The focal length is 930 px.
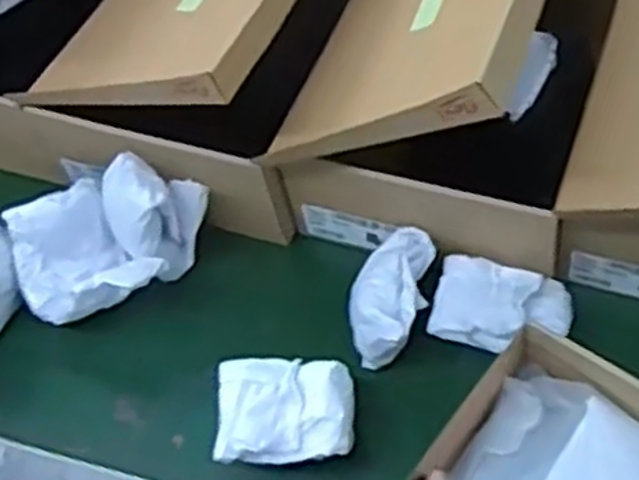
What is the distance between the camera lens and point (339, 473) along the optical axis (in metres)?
0.81

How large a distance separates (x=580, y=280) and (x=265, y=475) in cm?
31.9

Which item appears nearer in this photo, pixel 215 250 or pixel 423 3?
pixel 423 3

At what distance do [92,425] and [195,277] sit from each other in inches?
8.11

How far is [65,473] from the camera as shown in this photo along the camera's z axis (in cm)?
78.9

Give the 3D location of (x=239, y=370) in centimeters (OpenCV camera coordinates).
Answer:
(-6.3, 10.4, 78.2)

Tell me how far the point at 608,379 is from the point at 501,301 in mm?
137

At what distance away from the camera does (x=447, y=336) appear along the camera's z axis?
31.23 inches

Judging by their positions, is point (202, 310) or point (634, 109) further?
point (202, 310)

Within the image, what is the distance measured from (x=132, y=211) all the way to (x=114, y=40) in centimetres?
17.9

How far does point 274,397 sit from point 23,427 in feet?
0.82

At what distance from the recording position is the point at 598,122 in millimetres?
850

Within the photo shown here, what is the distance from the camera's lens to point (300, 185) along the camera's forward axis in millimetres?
852

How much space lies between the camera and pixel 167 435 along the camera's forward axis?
0.81 meters

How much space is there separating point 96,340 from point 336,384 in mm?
314

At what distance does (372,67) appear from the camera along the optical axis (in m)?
0.80

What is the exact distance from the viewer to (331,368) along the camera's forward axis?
0.77 meters

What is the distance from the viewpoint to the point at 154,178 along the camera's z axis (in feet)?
2.76

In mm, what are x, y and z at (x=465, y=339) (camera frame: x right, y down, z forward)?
(125, 83, 791)

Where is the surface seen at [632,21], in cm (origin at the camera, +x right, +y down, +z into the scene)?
(30.7, -21.3, 86.7)
